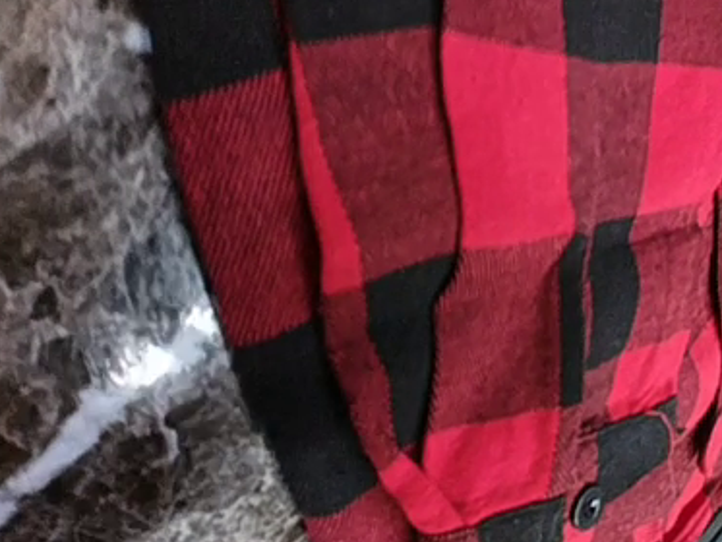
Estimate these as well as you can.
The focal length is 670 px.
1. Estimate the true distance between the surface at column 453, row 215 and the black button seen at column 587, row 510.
Approximately 95 mm.
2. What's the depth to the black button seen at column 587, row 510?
Approximately 157 mm.
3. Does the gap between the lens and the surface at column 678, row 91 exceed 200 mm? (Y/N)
N.
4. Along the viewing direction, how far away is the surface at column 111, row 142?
Approximately 85 mm.
